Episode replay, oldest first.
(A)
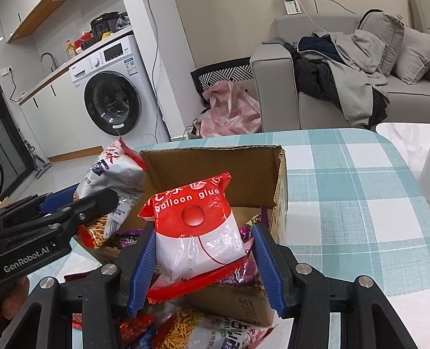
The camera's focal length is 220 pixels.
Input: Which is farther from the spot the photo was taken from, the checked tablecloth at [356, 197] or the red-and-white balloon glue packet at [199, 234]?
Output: The checked tablecloth
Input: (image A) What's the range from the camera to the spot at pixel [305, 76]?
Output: Approximately 98.9 centimeters
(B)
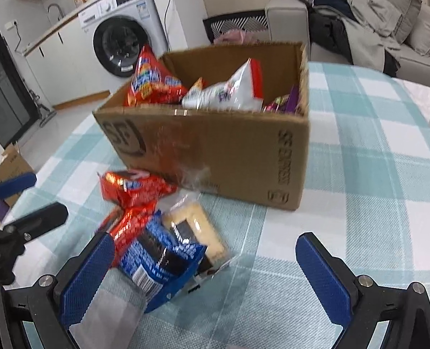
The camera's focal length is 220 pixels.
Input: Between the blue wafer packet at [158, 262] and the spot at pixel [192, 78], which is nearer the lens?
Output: The blue wafer packet at [158, 262]
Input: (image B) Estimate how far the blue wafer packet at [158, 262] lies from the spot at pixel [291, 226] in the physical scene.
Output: Approximately 13.5 centimeters
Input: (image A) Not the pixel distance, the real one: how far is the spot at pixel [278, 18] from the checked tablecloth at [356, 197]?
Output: Approximately 170.2 centimeters
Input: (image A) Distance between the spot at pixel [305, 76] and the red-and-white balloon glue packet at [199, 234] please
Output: Approximately 113.0 centimeters
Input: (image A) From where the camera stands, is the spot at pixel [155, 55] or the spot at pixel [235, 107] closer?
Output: The spot at pixel [155, 55]
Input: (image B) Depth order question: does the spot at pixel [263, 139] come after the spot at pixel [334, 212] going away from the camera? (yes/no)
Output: No
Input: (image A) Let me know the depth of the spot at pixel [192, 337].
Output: Approximately 15.2 centimeters
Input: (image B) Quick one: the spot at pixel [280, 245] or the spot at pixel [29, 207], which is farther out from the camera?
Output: The spot at pixel [29, 207]
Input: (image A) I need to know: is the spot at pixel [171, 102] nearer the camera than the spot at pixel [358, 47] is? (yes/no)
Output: No
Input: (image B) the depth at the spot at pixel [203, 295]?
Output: Approximately 18.1 centimeters
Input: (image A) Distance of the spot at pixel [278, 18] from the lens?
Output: Approximately 139.0 centimeters
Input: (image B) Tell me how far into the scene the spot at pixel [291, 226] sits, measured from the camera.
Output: Approximately 21.1 centimeters
